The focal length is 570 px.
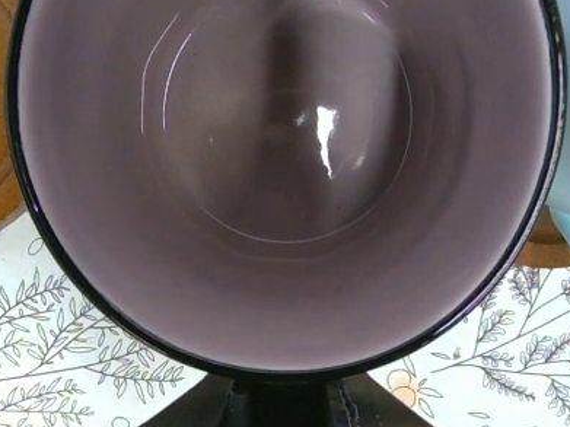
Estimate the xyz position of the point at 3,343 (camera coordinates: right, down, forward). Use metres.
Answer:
(-0.102, 0.047, 0.203)

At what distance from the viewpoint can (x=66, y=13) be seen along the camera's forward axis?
9.5cm

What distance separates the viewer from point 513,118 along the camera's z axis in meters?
0.095

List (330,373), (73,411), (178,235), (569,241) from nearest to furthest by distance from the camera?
(330,373) < (178,235) < (569,241) < (73,411)

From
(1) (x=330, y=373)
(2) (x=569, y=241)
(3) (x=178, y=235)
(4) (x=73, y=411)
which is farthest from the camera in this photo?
(4) (x=73, y=411)

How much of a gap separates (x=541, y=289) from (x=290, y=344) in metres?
0.164

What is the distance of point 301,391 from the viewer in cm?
10.8

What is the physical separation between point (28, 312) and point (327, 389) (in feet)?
0.474

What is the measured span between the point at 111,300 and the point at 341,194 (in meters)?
0.057

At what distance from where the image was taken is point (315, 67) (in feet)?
0.407

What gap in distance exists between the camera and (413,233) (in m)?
0.108

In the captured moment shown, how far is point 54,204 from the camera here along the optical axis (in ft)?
0.304

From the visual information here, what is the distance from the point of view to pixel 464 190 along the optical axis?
0.335 ft

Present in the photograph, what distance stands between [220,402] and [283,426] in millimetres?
23

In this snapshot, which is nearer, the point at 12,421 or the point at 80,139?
the point at 80,139

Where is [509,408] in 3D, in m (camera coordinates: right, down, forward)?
(0.092, 0.079, 0.224)

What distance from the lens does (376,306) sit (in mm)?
98

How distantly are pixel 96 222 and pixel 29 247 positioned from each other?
0.119 m

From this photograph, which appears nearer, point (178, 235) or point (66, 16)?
point (66, 16)

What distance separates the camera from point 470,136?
0.105 meters

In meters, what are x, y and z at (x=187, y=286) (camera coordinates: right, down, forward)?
(-0.018, 0.014, 0.106)

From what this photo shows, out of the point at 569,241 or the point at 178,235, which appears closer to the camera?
the point at 178,235
